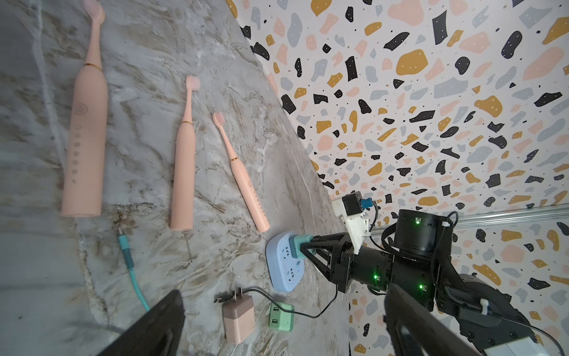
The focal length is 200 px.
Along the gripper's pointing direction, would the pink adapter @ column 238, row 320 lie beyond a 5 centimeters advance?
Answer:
Yes
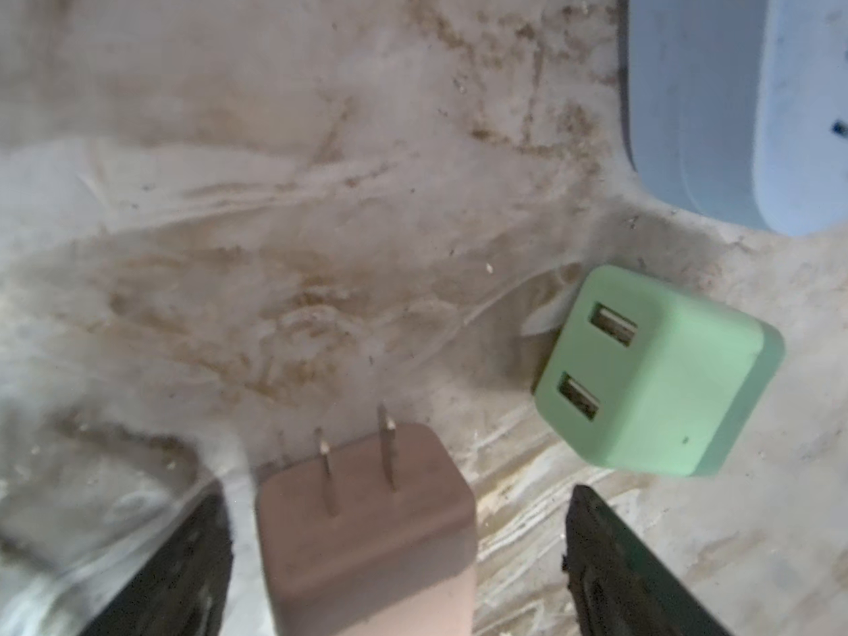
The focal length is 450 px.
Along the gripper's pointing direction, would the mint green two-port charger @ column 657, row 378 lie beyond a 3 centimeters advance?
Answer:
No
